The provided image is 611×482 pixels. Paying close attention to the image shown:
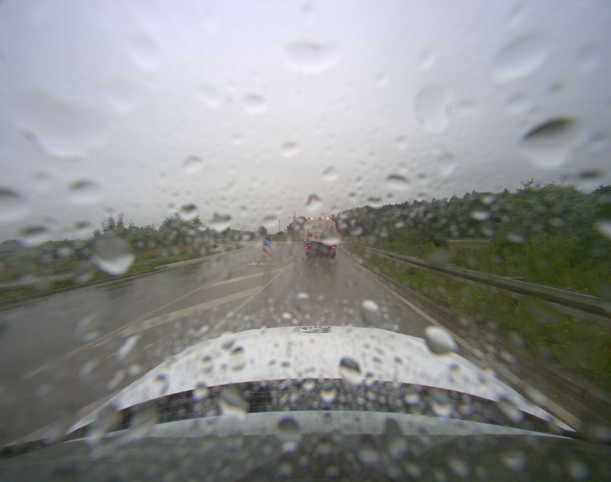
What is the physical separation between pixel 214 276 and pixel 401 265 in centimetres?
771

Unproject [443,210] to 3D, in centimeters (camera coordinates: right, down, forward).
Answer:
(4039, -870, 6878)

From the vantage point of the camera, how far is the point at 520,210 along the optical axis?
857cm

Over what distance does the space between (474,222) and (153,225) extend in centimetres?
7520

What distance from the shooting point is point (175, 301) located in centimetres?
584

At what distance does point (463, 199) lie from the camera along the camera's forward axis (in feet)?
222

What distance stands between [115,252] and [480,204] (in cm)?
7882

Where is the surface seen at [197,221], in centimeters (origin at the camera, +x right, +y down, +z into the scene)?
(-1693, -274, 3436)

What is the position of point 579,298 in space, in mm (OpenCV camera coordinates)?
(5607, 1210, 4755)

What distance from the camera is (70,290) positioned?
775 centimetres

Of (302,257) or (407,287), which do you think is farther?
(302,257)

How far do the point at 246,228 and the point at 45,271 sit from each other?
9705 mm

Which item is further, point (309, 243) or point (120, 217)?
point (120, 217)

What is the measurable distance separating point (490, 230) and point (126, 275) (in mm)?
16111

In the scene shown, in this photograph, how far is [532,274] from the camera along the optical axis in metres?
6.00

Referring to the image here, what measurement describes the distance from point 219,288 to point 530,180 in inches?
482

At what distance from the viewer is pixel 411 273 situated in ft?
26.1

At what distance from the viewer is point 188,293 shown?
6.63 meters

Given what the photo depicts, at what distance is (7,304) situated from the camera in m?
6.08

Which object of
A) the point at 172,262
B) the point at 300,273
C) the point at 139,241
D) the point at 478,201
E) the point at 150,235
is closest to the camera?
the point at 300,273

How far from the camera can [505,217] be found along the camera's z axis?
9900 mm

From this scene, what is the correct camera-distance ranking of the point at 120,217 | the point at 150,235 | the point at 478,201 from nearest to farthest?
the point at 120,217, the point at 150,235, the point at 478,201

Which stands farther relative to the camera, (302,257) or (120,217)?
(120,217)
